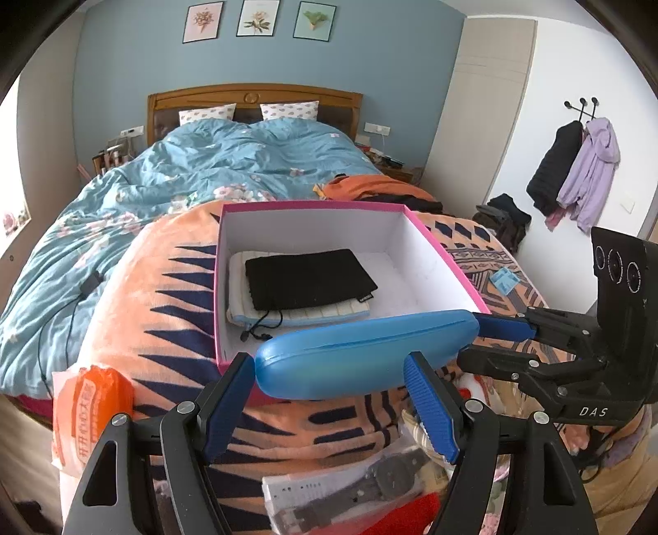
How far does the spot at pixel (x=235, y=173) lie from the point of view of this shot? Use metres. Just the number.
0.79
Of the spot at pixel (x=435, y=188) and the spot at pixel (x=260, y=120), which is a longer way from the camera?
spot at pixel (x=435, y=188)
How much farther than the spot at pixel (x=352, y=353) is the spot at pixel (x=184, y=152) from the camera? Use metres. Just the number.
0.93
